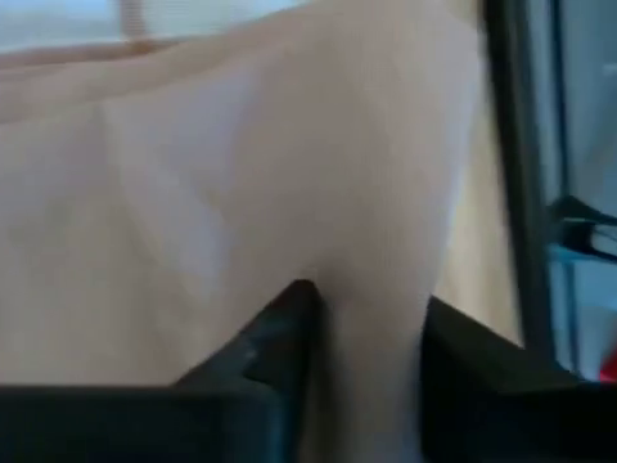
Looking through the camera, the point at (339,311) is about 10 cm away.
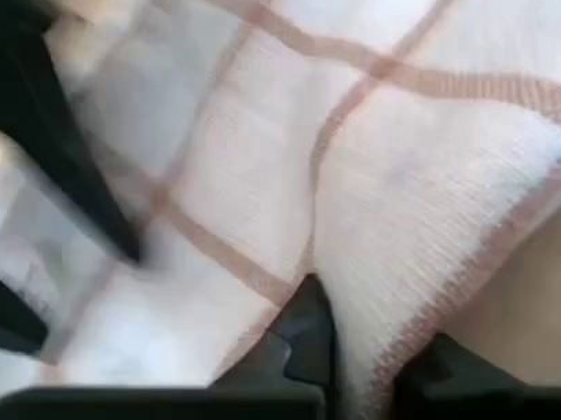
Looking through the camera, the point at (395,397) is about 7 cm away.
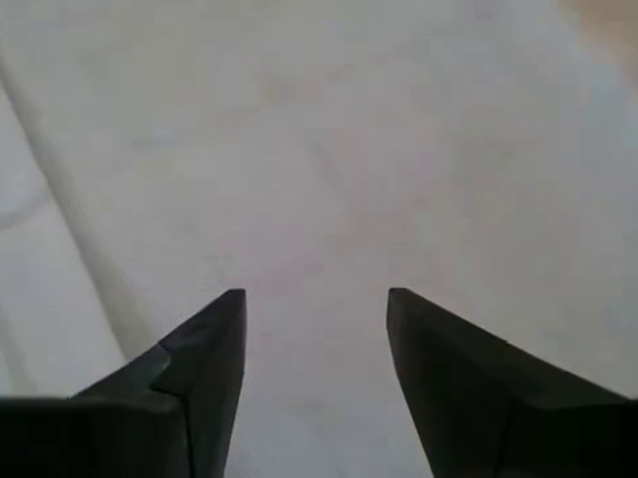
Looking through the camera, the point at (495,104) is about 24 cm away.
